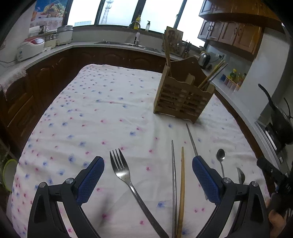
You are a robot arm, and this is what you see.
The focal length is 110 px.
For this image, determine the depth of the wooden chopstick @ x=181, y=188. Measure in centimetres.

About 18.9 centimetres

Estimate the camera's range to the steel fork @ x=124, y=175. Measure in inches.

About 7.2 inches

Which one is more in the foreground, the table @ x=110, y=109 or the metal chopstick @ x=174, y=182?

The metal chopstick

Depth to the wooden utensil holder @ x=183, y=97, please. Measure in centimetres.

About 29.4 centimetres

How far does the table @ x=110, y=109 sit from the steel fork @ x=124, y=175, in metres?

About 0.184 metres

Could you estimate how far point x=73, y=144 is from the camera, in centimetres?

About 19.4 centimetres

